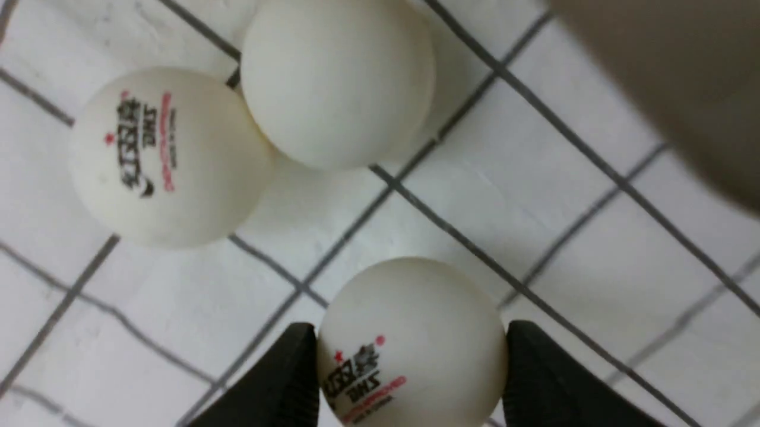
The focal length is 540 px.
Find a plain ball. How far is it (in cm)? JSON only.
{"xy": [335, 83], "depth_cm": 10.2}
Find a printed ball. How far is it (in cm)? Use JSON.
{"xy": [166, 158], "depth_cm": 10.1}
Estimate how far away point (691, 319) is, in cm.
16.6
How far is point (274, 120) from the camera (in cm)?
10.9
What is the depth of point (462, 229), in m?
0.151
